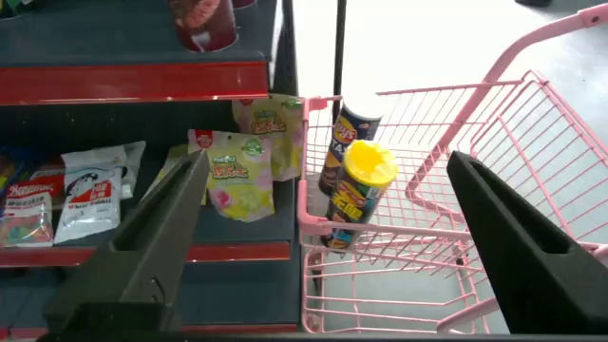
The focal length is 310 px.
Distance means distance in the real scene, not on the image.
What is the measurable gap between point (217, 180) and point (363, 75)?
5.712 feet

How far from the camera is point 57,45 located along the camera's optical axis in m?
0.368

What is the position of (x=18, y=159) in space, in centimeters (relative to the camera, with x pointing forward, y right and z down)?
(78.2, -71.4, -3.8)

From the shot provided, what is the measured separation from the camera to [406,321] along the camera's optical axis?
105.6cm

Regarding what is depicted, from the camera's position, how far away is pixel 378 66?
218.8 centimetres

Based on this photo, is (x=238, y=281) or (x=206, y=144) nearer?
(x=206, y=144)

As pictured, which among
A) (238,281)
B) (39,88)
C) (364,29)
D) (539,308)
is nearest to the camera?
(539,308)

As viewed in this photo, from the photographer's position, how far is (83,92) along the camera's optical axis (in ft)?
1.140

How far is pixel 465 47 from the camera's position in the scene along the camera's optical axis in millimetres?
2320

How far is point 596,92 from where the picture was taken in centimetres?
195.8

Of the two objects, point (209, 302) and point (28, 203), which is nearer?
point (28, 203)

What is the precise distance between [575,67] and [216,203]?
266.4 cm

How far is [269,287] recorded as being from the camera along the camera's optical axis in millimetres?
988

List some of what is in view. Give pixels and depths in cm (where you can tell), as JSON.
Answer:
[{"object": "shelf", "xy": [133, 85], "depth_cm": 34.5}, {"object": "pink cart", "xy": [432, 89]}, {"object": "yellow-lidded chip can", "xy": [359, 190], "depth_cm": 39.3}]

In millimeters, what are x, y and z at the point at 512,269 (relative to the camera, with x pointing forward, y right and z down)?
(82, 56, 25)

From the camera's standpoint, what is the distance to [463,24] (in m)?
2.558

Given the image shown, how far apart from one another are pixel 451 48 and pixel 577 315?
2.673 metres

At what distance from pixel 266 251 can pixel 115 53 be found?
459 millimetres
